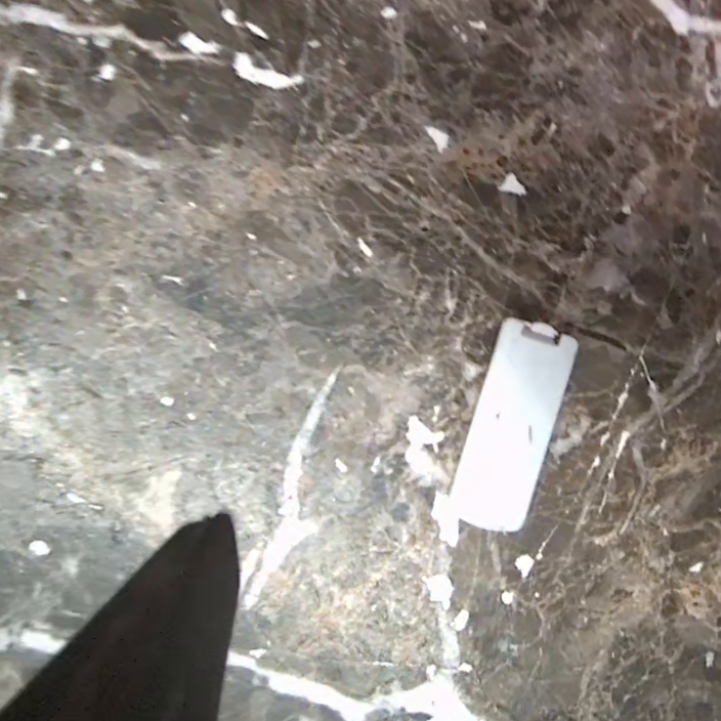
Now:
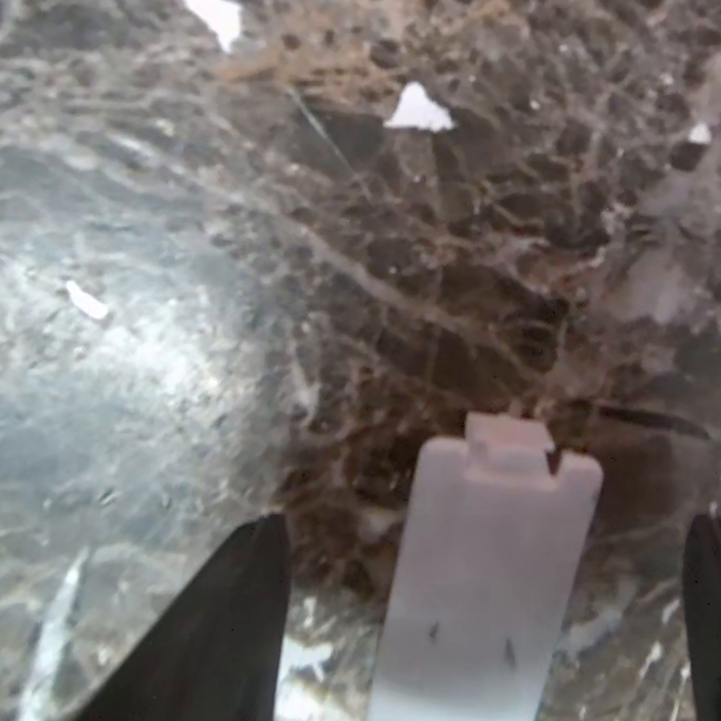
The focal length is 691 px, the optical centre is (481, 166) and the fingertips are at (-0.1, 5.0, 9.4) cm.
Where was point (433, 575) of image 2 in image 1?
[499, 386]
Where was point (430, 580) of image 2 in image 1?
[498, 388]
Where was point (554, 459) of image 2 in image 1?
[557, 338]
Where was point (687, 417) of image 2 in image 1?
[616, 338]
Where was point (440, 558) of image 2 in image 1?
[504, 378]
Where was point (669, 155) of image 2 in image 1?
[613, 216]
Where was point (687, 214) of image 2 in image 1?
[619, 243]
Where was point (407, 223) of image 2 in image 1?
[502, 232]
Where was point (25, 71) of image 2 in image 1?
[360, 150]
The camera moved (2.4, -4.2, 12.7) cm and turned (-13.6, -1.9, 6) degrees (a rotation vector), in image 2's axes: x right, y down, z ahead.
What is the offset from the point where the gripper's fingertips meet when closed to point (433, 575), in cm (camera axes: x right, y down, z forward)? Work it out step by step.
Match in image 1: (499, 386)
Lens distortion: small
Without the rotation = (499, 386) rotated by (13.6, 1.9, -6) degrees = (534, 211)
Shift in y = 211 - 575 = -364 px
Pixels from centre = 211 - 166 = 45 px
Depth = (focal length * move down - pixels from centre * move ahead) / shift = (691 * (-4.2) - 45 * 12.7) / (-364) = (-2902.2 - 571.5) / (-364) = -3473.7 / (-364) = 9.5 cm
Right of the camera ≈ -0.7 cm
Down from the camera ≈ 5.3 cm
Offset = (right, down, depth) - fingertips = (-0.7, 5.3, 9.5) - (-0.1, 5.0, 9.4) = (-0.6, 0.3, 0.1) cm
Between the fingers? yes
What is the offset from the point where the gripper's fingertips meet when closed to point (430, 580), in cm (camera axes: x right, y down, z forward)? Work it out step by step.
Match in image 1: (498, 388)
Lens distortion: small
Without the rotation = (498, 388) rotated by (13.6, 1.9, -6) degrees = (533, 213)
Shift in y = 213 - 580 = -367 px
Pixels from centre = 213 - 166 = 47 px
Depth = (focal length * move down - pixels from centre * move ahead) / shift = (691 * (-4.2) - 47 * 12.7) / (-367) = (-2902.2 - 596.9) / (-367) = -3499.1 / (-367) = 9.5 cm
Right of the camera ≈ -0.7 cm
Down from the camera ≈ 5.3 cm
Offset = (right, down, depth) - fingertips = (-0.7, 5.3, 9.5) - (-0.1, 5.0, 9.4) = (-0.6, 0.3, 0.1) cm
Between the fingers? yes
